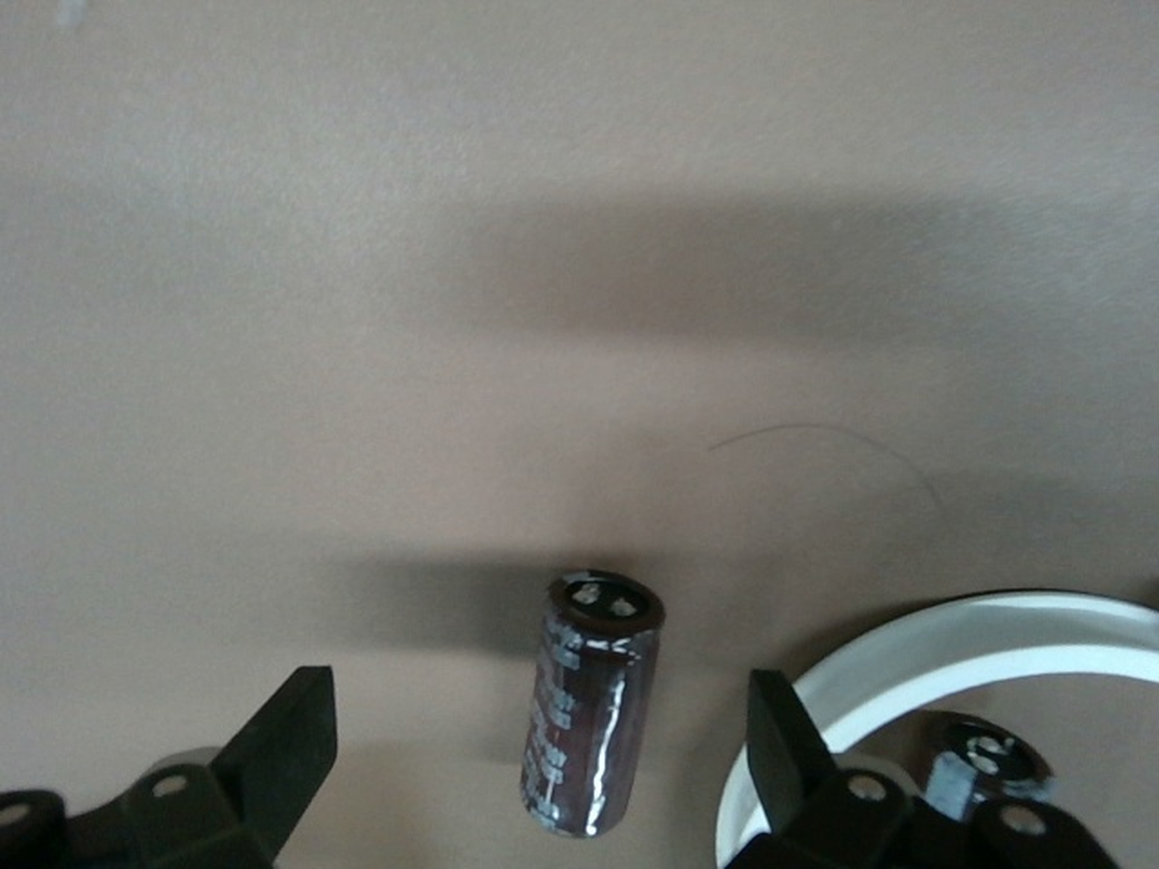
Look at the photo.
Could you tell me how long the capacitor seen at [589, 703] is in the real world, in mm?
67 millimeters
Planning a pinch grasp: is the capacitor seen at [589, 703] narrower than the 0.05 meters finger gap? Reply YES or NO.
YES
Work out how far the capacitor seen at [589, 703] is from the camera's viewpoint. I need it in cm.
16.7 centimeters
